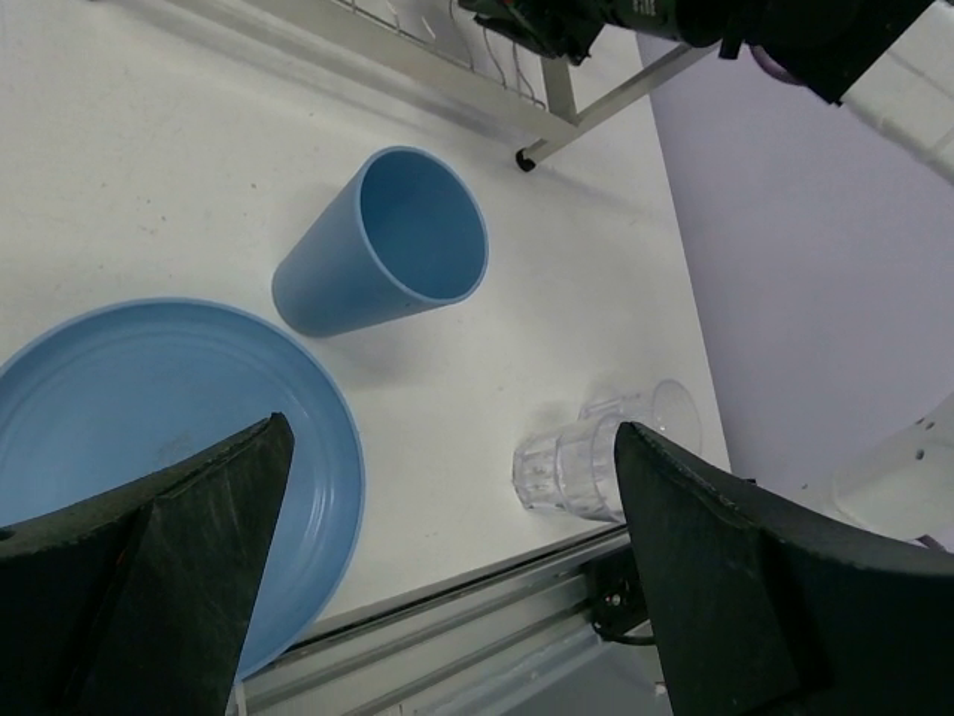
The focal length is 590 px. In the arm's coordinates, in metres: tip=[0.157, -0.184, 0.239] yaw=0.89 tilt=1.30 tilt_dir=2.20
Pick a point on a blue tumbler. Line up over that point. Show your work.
Blue tumbler: pixel (395, 249)
Spot straight below the gripper: (165, 490)
Error right in the image ≈ 0.094 m
Error up in the image ≈ 0.157 m
Image right, in the arm's axes = (cos(yaw), sin(yaw)) = (cos(0.89), sin(0.89)) = (0.629, 0.777)
Image up, in the arm's axes = (-sin(yaw), cos(yaw)) = (-0.777, 0.629)
Move = error right × image right + error up × image up = 0.094 × (0.629, 0.777) + 0.157 × (-0.777, 0.629) = (-0.063, 0.172) m
New position = tip + move = (0.157, -0.184) + (-0.063, 0.172) = (0.094, -0.012) m
Distance to move = √((-0.063)² + 0.172²) = 0.183 m
Lined up already (within 0.02 m)? 0.183 ≥ 0.02, so no
